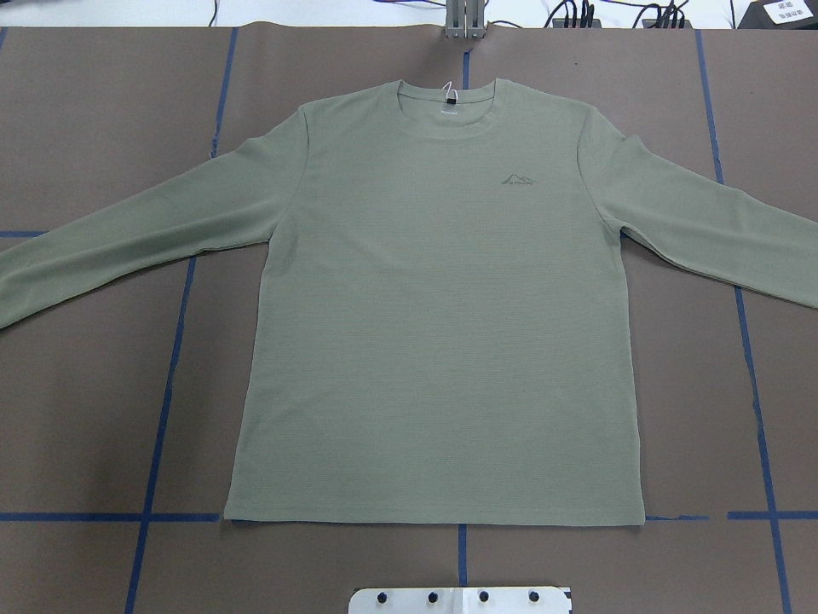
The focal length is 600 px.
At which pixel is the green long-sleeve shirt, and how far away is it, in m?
(440, 330), 0.846 m
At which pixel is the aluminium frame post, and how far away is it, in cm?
(464, 20), 98.6 cm
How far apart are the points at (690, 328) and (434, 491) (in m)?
0.42
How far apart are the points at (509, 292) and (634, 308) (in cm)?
18.1
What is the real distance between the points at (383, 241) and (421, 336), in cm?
16.2
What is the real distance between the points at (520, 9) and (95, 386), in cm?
100.6
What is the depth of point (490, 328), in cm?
84.8
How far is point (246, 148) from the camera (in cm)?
93.8
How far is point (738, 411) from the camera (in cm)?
81.2
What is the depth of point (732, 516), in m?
0.76
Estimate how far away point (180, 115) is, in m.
0.97
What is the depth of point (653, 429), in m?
0.80
